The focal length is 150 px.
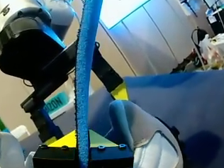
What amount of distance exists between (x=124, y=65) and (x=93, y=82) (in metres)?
0.513

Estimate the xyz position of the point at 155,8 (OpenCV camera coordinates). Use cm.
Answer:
(78.0, -122.3, 221.8)

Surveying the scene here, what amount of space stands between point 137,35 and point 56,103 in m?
1.532

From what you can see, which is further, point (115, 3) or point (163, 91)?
point (115, 3)

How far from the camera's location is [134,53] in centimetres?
215.4

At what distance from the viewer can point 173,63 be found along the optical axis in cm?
238.6

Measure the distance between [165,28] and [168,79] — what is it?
7.194 feet

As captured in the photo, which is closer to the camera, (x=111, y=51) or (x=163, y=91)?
(x=163, y=91)

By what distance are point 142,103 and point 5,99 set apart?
8.272ft

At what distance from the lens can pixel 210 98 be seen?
0.220m

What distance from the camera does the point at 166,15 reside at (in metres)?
2.263

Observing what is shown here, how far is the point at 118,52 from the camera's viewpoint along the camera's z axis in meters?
2.110

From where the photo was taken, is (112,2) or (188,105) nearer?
(188,105)

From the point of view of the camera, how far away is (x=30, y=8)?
0.183 metres

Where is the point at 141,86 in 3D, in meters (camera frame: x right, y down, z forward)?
(0.104, 0.011, 0.522)

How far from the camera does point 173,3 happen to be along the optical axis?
7.500ft

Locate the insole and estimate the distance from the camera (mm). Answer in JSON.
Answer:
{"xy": [88, 42], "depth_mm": 72}

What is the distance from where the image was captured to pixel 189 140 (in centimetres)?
18.1
